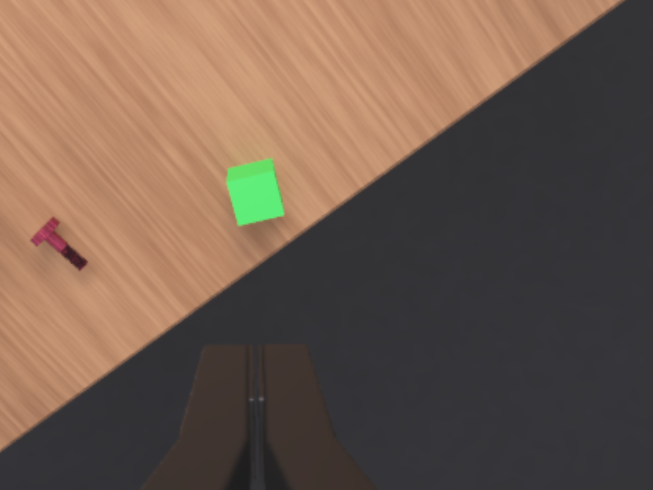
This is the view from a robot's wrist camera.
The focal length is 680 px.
### If I drew a straight line from the bolt located at (58, 244) to the cube located at (255, 192), how long would it be? Report lengths in metres.
Around 0.090 m.

### What's the length of the vector from pixel (501, 66) to pixel (434, 431)? Report lengths in metres.
Somewhere around 0.926 m.

### What is the depth value of pixel (484, 27)? Report lengths in metres.
Depth: 0.282 m.

### The bolt located at (58, 244) closer than 0.23 m to the lens? Write 1 for yes and 0 for no.
0

### What is the Euclidean distance between pixel (57, 215) and pixel (58, 214)? Report lengths in metres.
My estimate is 0.001 m.

### Can you tell how far the cube located at (255, 192) is from the camera? Report lengths in metres.
Close to 0.279 m.

